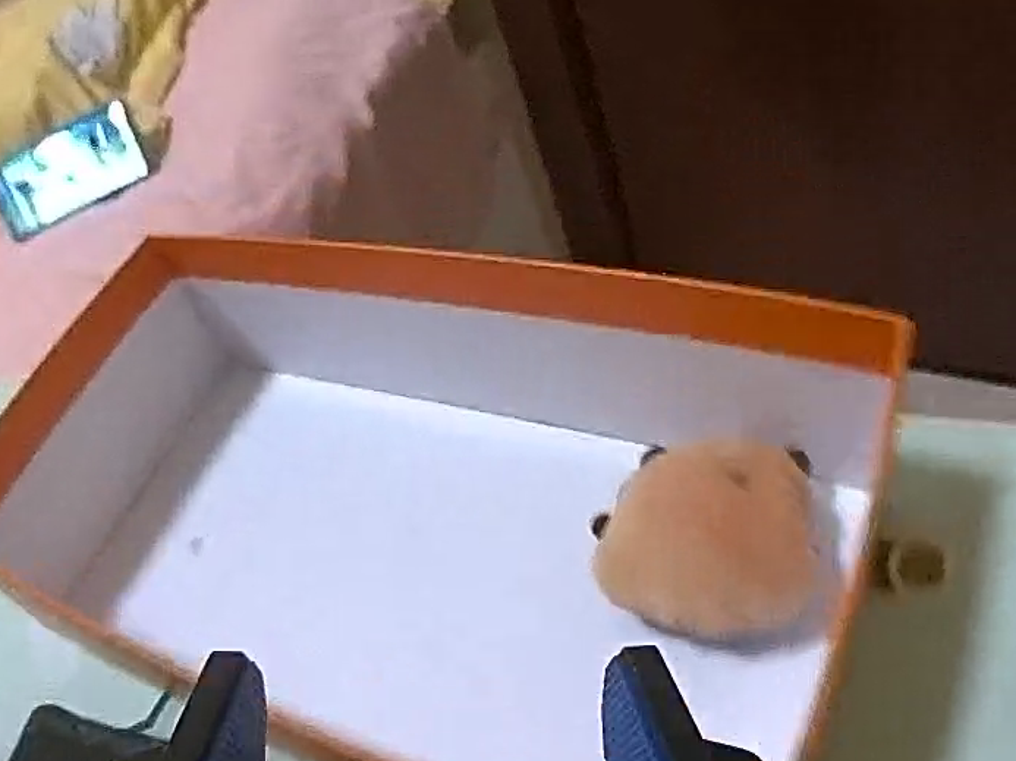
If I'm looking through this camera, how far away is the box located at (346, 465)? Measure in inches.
I'd estimate 11.6 inches.
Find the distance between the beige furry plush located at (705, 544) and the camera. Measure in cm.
The depth is 20.8 centimetres.
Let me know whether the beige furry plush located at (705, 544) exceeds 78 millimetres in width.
no
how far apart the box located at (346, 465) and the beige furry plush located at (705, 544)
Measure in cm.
That's roughly 12.8 centimetres.
